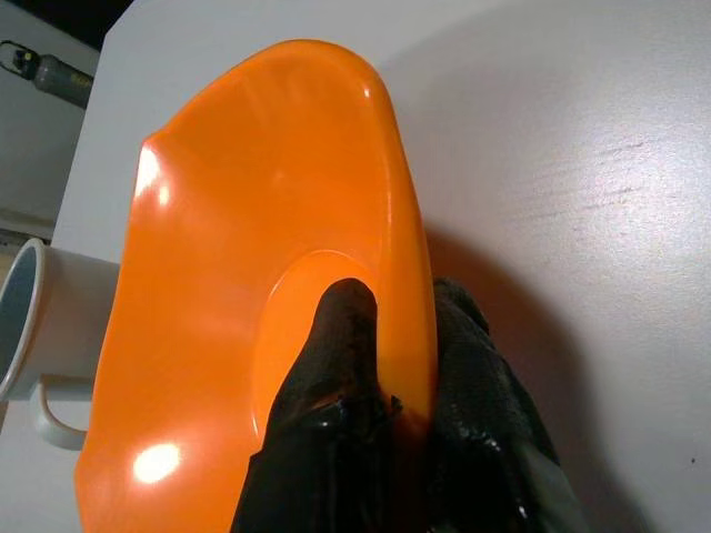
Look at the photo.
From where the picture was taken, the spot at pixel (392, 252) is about 6.5 cm away.
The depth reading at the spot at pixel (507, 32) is 14.7 cm.
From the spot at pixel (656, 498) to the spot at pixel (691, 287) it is 4.4 cm.
